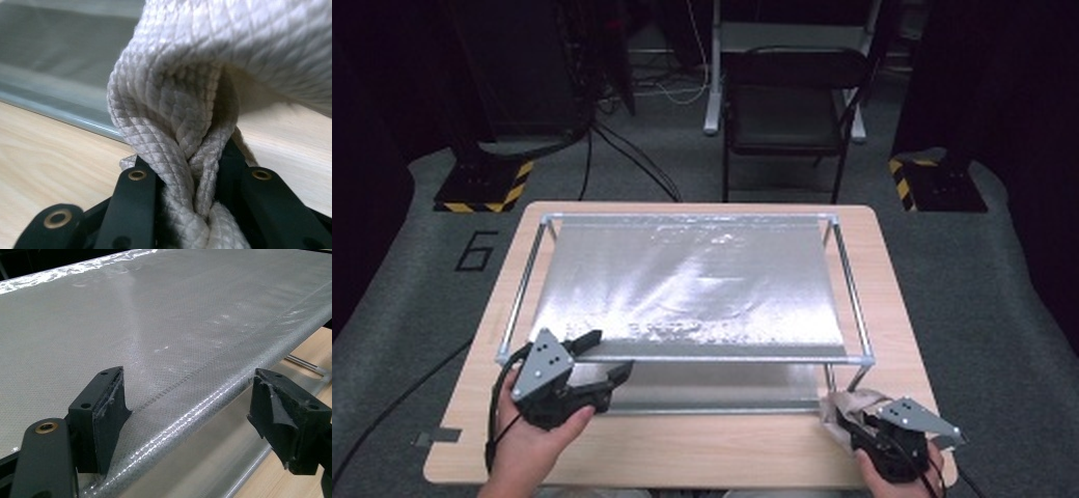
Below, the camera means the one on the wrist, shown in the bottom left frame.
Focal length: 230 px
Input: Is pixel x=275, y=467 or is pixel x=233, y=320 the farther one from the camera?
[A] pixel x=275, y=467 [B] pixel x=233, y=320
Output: [A]
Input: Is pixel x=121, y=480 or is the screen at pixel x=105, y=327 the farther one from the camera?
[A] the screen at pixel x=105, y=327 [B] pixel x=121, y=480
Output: [A]
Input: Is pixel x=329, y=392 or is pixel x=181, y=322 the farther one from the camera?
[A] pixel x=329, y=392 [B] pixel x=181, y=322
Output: [A]
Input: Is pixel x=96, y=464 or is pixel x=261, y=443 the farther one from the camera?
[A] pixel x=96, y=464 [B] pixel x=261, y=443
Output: [B]
